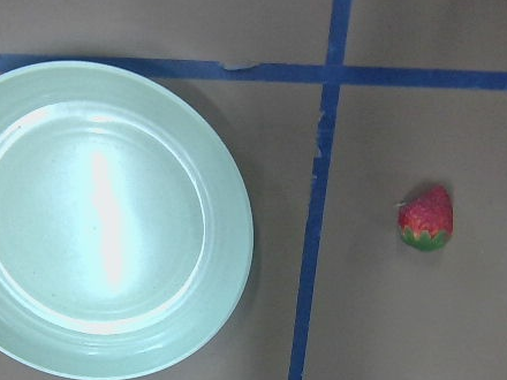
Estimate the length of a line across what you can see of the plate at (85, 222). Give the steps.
Physical size ≈ 19.5 cm
Opposite edges: (84, 62), (84, 378)
Size in the image = 378 - 62 = 316 px
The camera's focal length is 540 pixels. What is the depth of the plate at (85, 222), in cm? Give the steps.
Distance from the camera = focal length · physical size / size in the image = 540 · 19.5 / 316 = 33.3 cm
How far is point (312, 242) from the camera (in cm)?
34.0
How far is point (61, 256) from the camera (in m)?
0.342
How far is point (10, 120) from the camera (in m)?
0.303
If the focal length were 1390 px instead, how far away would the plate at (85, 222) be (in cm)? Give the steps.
Distance from the camera = focal length · physical size / size in the image = 1390 · 19.5 / 316 = 85.8 cm
